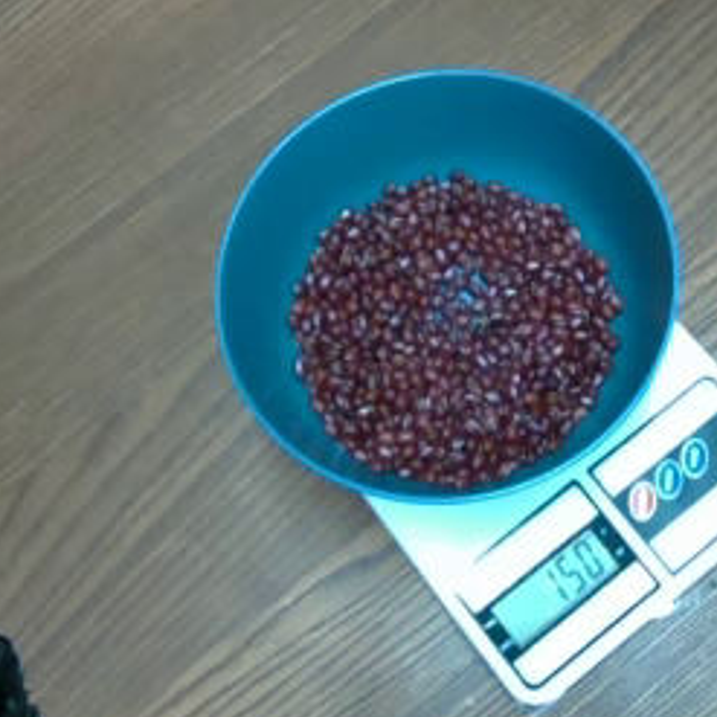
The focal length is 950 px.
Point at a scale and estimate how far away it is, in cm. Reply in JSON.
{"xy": [561, 561], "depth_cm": 38.8}
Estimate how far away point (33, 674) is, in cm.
40.4
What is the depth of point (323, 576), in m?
0.410
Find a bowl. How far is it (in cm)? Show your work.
Position in the image: (483, 123)
Opposite edges: (219, 285), (677, 285)
Size in the image = 677 - 219 = 458 px
Actual size ~ 16.8 cm
Distance = focal length * actual size / size in the image = 950 * 16.8 / 458 = 34.8 cm
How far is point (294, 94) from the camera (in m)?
0.490
